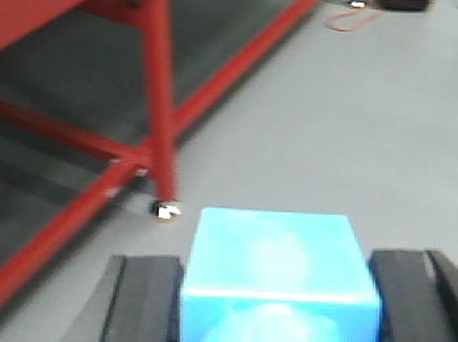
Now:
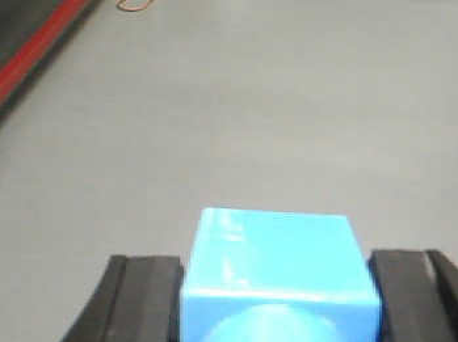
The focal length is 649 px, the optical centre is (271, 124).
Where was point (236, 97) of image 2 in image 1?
[435, 137]
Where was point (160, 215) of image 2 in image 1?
hidden
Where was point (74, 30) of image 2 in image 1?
[283, 42]
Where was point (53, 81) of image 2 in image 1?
[257, 89]
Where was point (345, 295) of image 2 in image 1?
moved
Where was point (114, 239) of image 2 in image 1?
hidden
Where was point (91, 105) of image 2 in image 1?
[288, 119]
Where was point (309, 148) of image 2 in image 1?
out of view
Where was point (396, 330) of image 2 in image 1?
on the gripper
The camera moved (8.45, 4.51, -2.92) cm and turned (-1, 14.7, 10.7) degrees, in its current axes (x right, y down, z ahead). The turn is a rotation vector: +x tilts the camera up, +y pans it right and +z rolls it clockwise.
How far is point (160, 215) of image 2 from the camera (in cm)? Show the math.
Match in image 1: hidden, so can't triangulate
Depth ≈ 160.0 cm
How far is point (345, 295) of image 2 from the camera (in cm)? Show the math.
Match in image 1: it moved, so can't triangulate
Depth ≈ 9.7 cm
